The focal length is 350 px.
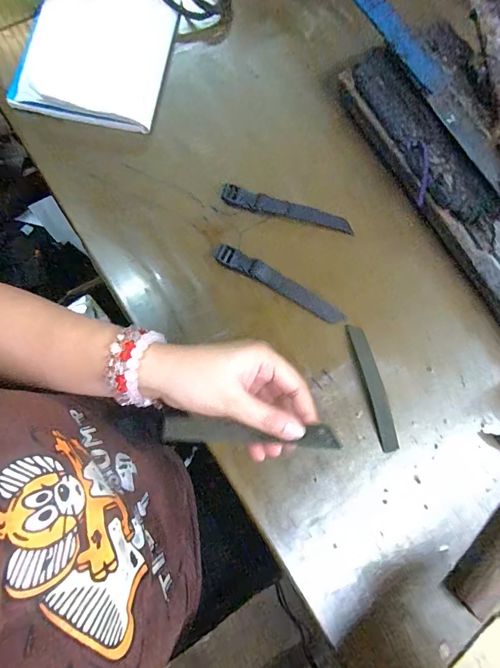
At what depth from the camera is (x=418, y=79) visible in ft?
1.237

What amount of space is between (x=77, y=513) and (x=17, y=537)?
0.035 m

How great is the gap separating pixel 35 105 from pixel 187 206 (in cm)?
19.9

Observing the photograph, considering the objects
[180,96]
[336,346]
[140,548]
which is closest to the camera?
[140,548]

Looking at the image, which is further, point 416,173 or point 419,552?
point 416,173

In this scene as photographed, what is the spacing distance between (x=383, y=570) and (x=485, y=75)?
0.507 m

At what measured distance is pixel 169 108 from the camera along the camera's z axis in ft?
1.319

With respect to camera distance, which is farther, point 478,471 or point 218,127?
point 218,127

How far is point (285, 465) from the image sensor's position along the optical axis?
34.0cm

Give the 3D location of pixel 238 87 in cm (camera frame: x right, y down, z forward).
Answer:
(-1.4, -29.3, 42.0)

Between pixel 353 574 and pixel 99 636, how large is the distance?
0.227m

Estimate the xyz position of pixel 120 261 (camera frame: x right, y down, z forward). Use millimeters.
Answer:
(-140, -78, 382)

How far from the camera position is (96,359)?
0.256m

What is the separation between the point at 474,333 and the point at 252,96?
1.211ft

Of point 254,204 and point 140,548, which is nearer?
point 140,548

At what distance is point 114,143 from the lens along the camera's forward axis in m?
0.399

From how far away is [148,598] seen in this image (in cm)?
23.7

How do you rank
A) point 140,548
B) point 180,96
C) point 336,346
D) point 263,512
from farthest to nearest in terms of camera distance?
point 180,96 > point 336,346 > point 263,512 > point 140,548

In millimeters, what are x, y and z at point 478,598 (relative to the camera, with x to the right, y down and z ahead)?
(203, 235, 313)

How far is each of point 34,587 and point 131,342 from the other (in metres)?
0.144

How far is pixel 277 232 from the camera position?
384mm

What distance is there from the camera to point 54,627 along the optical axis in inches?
7.05

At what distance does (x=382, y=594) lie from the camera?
0.323 m
